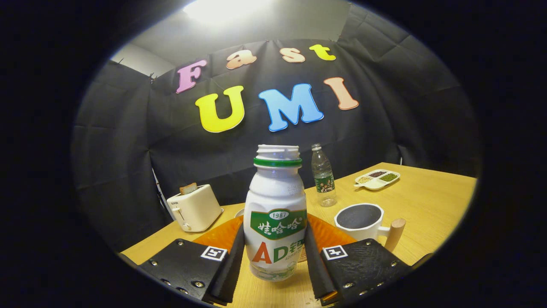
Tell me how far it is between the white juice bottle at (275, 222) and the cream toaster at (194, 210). 0.414 m
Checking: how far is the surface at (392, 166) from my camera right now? 0.523 m
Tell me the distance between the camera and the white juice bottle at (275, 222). 0.096 m
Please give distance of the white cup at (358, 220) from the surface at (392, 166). 0.568 m
